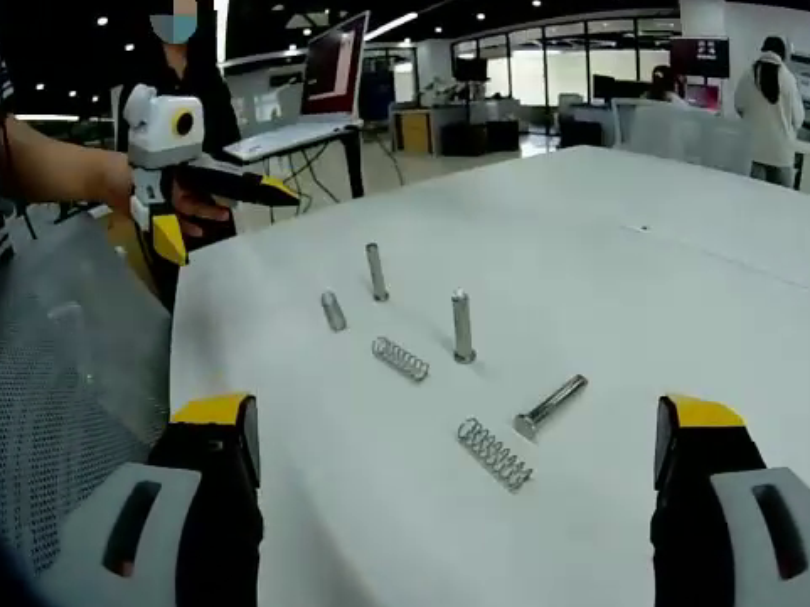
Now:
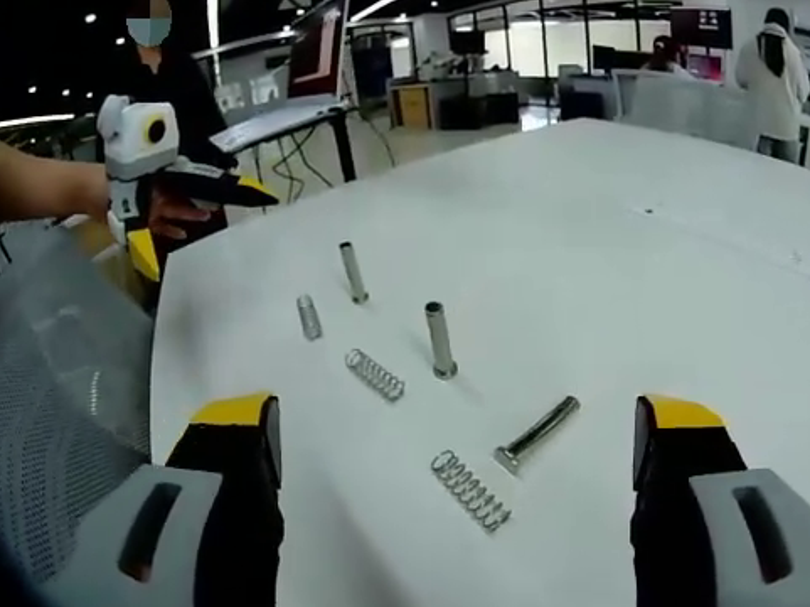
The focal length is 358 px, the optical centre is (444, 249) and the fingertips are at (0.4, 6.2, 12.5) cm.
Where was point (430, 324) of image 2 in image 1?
[455, 314]
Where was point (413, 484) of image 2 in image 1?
[439, 453]
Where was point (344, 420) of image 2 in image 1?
[371, 399]
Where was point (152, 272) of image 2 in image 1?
[178, 257]
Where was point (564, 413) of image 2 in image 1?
[575, 387]
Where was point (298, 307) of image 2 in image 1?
[322, 303]
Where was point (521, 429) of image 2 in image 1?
[538, 401]
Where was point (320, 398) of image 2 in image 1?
[346, 382]
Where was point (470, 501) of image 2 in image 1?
[495, 463]
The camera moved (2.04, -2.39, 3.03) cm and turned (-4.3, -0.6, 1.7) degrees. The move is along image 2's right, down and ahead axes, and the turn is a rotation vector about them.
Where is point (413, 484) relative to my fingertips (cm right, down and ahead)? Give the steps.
Same point in image 1: (439, 453)
Lens distortion: too large to triangulate
Estimated depth ~ 16.5 cm
Right of the camera ~ -1.7 cm
Down from the camera ~ 12.9 cm
From the fingertips = (right, down, depth) - fingertips = (-1.7, 12.9, 16.5) - (0.4, 6.2, 12.5) = (-2.1, 6.7, 4.0) cm
Is that point where the fingertips would close? no
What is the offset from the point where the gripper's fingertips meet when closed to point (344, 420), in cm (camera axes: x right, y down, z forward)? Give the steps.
Same point in image 1: (371, 399)
Lens distortion: too large to triangulate
Estimated depth ~ 20.8 cm
Right of the camera ~ -6.6 cm
Down from the camera ~ 11.2 cm
From the fingertips = (right, down, depth) - fingertips = (-6.6, 11.2, 20.8) - (0.4, 6.2, 12.5) = (-7.0, 5.0, 8.3) cm
Is that point where the fingertips would close? no
